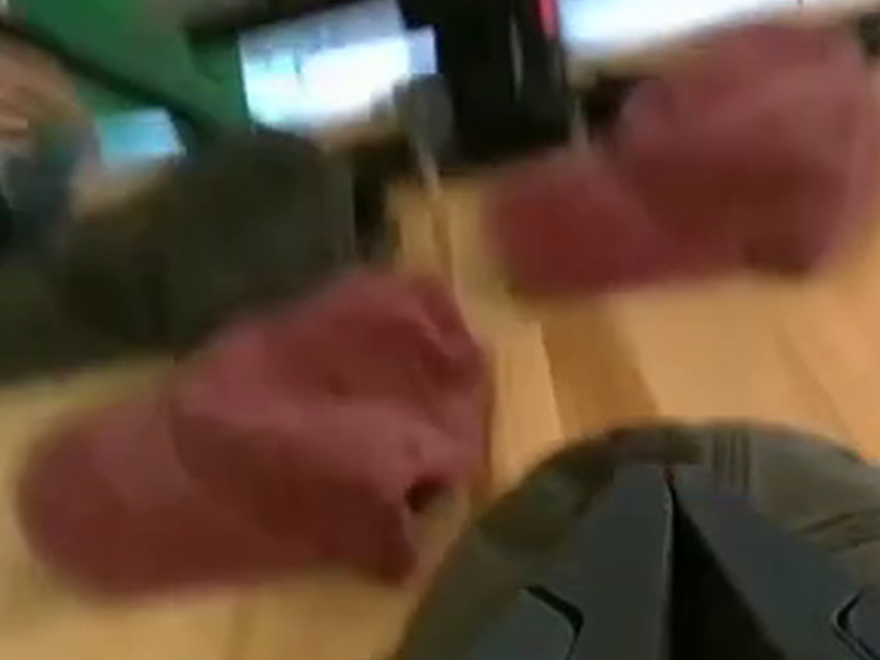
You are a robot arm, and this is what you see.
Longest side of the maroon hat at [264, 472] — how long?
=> 19.8 cm
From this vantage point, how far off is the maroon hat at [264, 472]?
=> 39.5 cm
